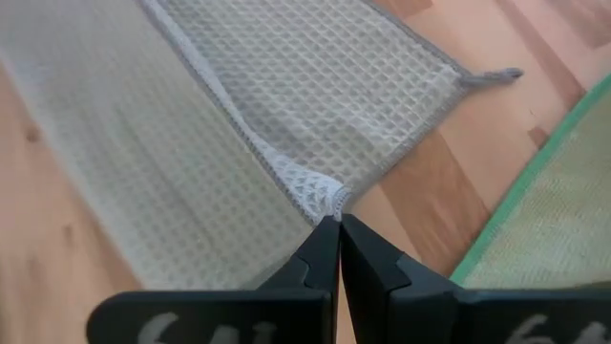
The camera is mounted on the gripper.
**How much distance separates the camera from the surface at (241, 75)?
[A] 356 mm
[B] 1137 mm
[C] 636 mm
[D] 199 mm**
[D] 199 mm

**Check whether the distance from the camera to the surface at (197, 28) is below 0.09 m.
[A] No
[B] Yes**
[A] No

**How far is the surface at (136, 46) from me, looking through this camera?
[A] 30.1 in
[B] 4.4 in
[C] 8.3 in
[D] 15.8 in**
[C] 8.3 in

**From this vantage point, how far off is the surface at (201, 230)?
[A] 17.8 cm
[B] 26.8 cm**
[A] 17.8 cm

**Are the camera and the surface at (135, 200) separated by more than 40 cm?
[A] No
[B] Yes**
[A] No

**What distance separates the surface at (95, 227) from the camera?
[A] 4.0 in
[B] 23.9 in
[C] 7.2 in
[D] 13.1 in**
[C] 7.2 in

